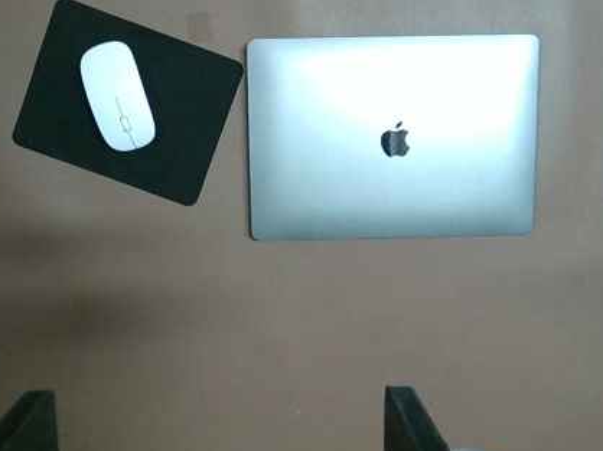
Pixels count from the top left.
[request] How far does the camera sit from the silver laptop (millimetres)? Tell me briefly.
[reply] It's 586 mm away.
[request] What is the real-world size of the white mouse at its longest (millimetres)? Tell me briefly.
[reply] Maybe 112 mm.
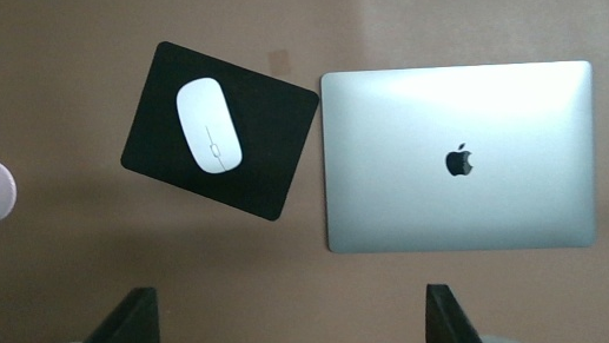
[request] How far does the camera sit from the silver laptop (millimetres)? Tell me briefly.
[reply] It's 521 mm away.
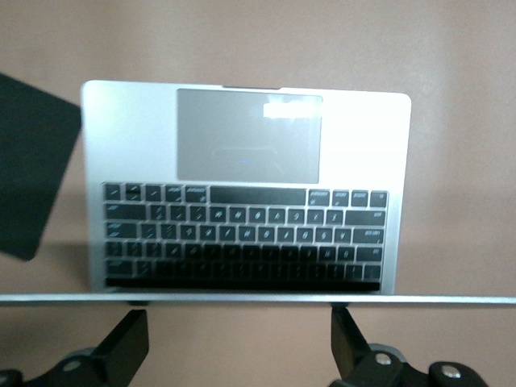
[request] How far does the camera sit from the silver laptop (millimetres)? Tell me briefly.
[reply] It's 298 mm away.
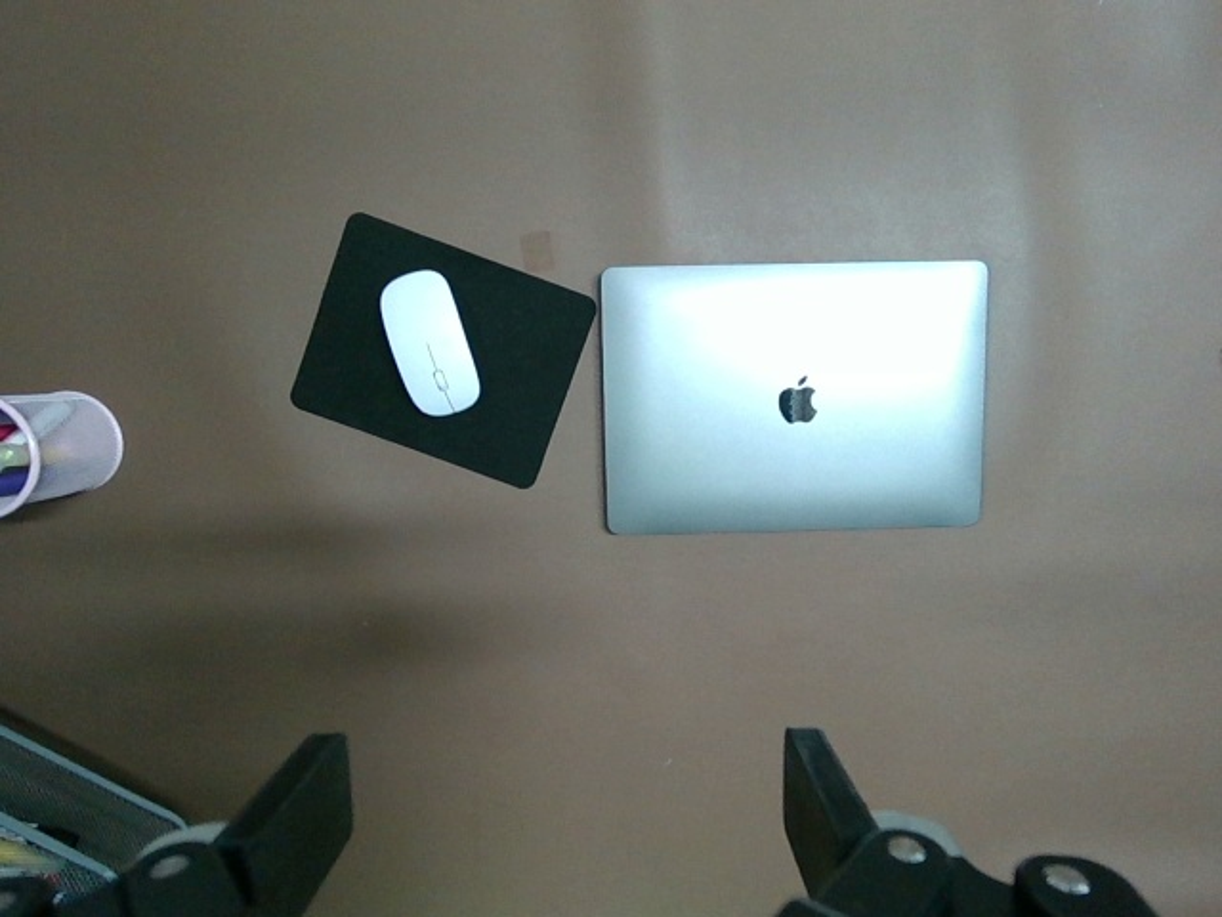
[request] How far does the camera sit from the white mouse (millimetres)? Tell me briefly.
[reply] It's 564 mm away.
